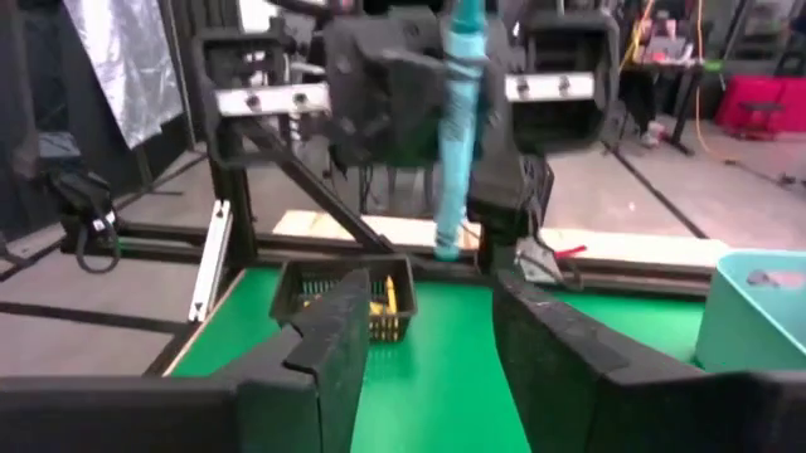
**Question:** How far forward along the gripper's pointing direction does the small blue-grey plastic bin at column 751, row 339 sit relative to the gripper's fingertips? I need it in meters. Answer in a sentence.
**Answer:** Along the gripper's pointing direction, the small blue-grey plastic bin at column 751, row 339 lies ahead of the fingertips by 0.206 m.

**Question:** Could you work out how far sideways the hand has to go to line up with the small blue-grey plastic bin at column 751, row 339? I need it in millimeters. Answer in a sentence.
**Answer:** Measured left/right from the fingertips, the small blue-grey plastic bin at column 751, row 339 sits 302 mm to the right.

